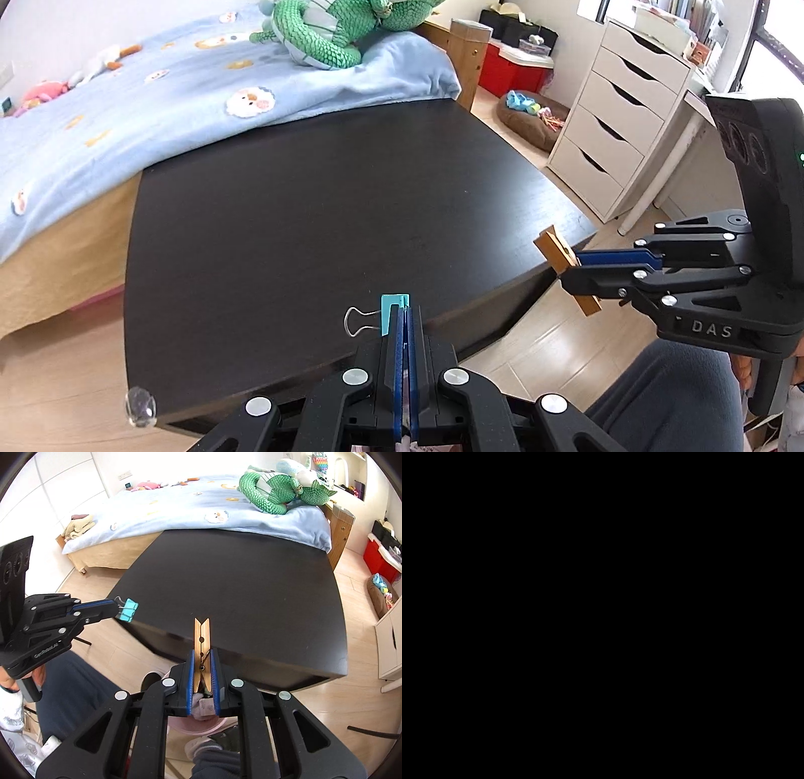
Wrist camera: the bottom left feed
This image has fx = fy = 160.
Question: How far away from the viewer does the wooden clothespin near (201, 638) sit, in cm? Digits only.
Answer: 12.1

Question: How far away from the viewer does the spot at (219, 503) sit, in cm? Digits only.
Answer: 56.1

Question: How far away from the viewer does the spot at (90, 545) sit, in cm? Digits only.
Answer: 75.3

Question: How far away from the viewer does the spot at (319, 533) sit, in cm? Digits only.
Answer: 32.2

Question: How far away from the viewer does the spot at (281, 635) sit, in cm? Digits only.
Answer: 24.1

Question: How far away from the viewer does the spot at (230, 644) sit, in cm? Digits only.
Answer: 24.9

